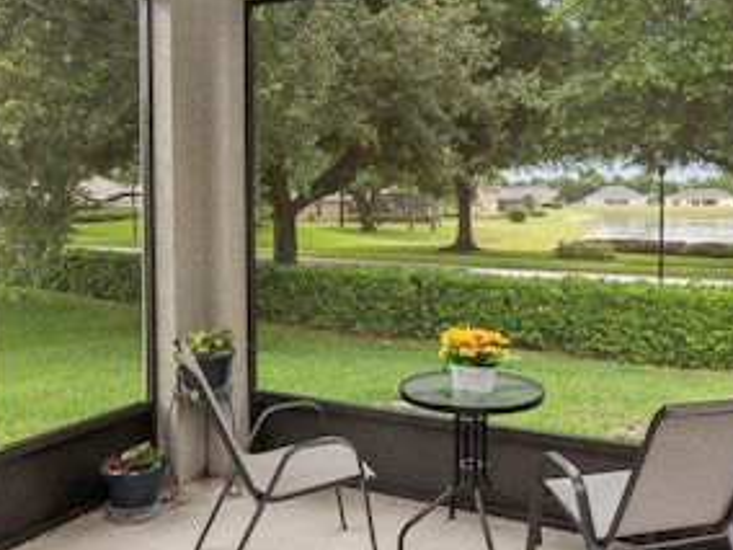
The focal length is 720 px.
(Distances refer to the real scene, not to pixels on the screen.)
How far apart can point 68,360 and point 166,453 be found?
71 cm

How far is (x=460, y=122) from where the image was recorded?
13.2 feet

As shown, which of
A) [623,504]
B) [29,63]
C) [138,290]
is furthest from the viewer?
[138,290]

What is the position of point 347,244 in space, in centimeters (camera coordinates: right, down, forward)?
(-11, -20, 425)

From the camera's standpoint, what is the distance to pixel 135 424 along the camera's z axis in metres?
3.70

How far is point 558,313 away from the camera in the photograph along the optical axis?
398 cm

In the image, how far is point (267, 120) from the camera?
4028 millimetres

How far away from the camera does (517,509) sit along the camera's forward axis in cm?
326

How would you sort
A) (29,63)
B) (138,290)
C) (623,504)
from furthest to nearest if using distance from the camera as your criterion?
(138,290)
(29,63)
(623,504)

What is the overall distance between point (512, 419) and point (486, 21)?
6.86 feet

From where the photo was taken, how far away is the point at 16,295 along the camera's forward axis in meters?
3.16

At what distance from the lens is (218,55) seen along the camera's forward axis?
3.69 meters

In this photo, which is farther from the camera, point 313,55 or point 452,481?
point 313,55

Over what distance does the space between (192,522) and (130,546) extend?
30cm

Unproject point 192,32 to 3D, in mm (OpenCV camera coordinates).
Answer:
(-889, -1258, 3672)

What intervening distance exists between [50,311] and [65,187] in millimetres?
567

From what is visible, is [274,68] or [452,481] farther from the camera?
[274,68]

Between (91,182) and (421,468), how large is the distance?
2.09m

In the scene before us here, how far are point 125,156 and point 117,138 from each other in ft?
0.31

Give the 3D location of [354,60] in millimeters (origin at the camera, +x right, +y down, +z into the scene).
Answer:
(-63, -1274, 4179)

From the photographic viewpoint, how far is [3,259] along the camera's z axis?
3.08 metres

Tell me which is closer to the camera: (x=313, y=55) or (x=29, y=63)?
(x=29, y=63)

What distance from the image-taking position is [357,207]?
4.18 m
